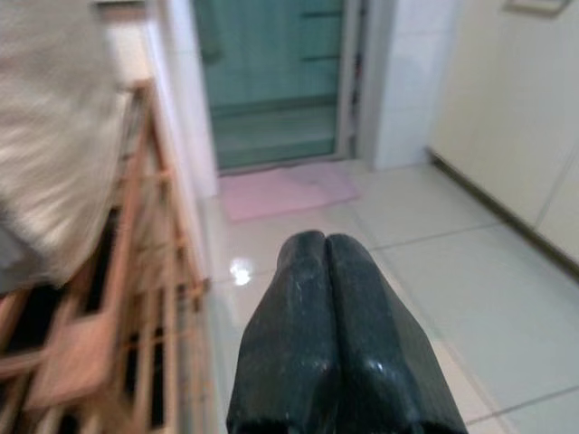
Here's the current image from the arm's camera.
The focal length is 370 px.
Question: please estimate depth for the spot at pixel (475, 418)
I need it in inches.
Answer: 31.5 in.

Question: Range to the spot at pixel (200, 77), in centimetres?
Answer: Roughly 117.0 cm from the viewpoint.

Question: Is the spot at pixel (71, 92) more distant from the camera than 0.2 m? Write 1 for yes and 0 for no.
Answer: 1

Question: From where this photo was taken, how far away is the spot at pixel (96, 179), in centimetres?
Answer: Maybe 35.4 cm.

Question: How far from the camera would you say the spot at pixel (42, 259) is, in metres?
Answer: 0.249 m.

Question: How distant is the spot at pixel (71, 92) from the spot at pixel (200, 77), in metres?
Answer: Best guess: 0.901 m.

